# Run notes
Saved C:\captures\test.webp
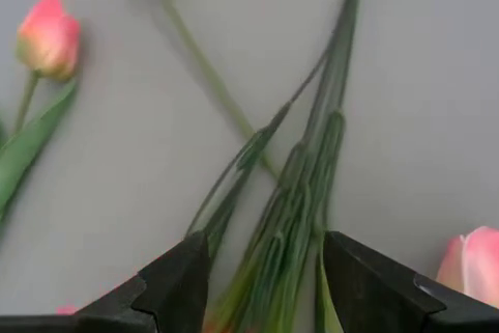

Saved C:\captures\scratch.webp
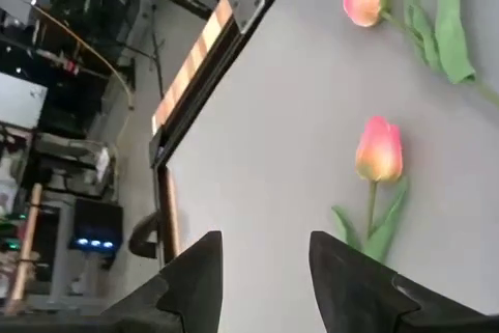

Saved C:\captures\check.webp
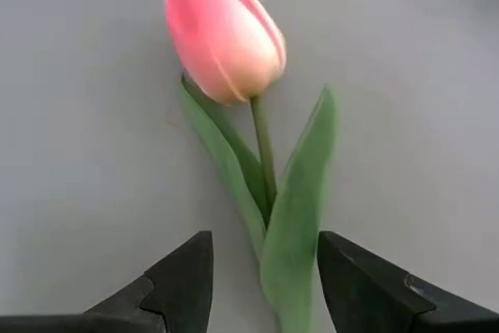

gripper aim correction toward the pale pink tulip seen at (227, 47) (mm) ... 13 left, 61 up
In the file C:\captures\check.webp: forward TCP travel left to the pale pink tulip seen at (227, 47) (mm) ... 13
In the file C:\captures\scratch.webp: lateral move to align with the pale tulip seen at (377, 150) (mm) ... 86 right
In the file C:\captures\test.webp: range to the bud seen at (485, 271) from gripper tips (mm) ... 84
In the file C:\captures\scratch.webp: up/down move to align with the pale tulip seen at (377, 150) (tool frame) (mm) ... 3 up
